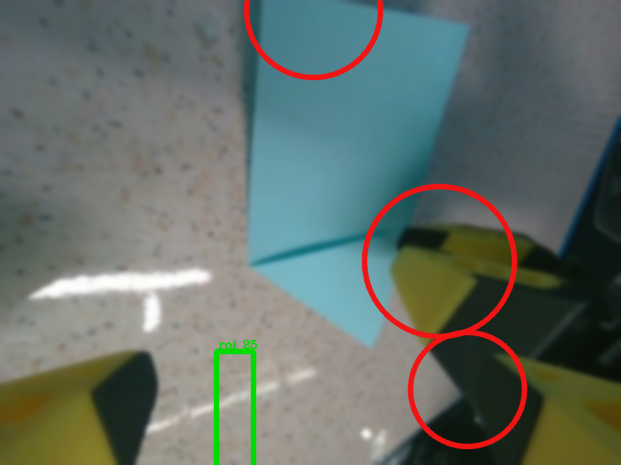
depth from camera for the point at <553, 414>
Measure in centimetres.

6.5 cm

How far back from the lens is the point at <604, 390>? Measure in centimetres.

7.0 cm

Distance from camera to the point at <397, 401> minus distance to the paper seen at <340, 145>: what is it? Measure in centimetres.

17.0 cm

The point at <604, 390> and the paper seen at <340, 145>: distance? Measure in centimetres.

11.8 cm

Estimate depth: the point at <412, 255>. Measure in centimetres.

16.3 cm

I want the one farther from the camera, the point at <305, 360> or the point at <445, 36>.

the point at <305, 360>

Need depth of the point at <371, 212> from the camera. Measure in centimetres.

18.4 cm

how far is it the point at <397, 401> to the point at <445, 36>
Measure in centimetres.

28.6 cm

